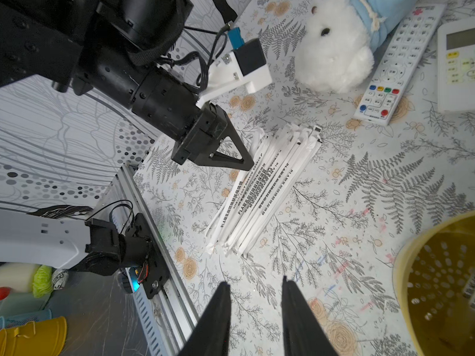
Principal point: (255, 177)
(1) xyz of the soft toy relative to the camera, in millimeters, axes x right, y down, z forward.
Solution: (126, -192, 271)
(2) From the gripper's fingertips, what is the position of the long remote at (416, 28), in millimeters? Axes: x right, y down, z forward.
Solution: (234, -255, 197)
